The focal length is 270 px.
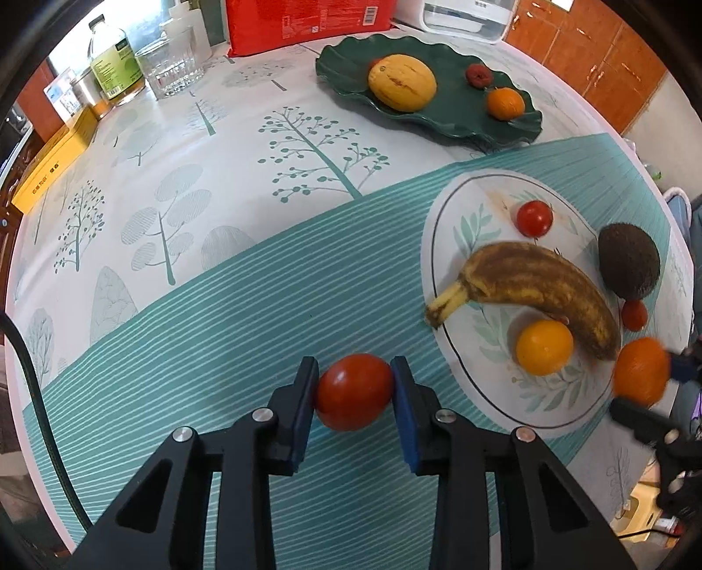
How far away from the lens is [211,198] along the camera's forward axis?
0.159 meters

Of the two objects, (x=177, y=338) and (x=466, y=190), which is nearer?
(x=177, y=338)

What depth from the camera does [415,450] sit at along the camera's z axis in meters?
0.069

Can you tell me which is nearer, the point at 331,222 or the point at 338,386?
the point at 338,386

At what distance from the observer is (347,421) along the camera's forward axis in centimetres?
10.1

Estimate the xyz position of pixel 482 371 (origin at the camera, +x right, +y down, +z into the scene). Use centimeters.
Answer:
(7.3, 4.0, 13.1)

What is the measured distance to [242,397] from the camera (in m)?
0.123

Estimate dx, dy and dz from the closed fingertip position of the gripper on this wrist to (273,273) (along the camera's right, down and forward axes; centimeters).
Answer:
(-4.2, -4.8, 1.3)

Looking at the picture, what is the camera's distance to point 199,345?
0.129 meters

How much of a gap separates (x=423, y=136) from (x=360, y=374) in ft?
0.622

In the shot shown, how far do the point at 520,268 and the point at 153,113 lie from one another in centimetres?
39.5

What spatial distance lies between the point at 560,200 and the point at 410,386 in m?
0.222

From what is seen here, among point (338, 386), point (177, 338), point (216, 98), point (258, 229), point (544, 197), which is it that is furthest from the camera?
point (216, 98)

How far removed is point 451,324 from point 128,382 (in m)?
0.196

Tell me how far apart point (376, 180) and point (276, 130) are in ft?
0.318

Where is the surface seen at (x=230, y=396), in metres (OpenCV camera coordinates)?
(-0.061, 0.051, 0.122)

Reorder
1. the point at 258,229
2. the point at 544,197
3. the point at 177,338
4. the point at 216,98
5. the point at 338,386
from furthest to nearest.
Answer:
the point at 216,98 → the point at 544,197 → the point at 258,229 → the point at 177,338 → the point at 338,386

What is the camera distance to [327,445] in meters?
0.117

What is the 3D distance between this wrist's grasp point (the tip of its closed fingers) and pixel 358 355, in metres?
0.024

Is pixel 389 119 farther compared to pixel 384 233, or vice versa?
pixel 389 119

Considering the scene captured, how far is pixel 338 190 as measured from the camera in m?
0.163

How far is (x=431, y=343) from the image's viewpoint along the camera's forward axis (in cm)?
13.5

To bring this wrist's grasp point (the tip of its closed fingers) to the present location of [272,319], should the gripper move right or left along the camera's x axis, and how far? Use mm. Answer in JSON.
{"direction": "left", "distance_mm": 40}

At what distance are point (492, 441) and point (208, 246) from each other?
6.77 inches

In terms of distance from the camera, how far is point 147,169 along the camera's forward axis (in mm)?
170

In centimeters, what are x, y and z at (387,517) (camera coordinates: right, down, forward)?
(2.0, 11.5, 10.5)

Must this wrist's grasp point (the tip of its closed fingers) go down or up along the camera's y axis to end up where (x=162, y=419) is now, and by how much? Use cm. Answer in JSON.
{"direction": "down", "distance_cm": 3.5}
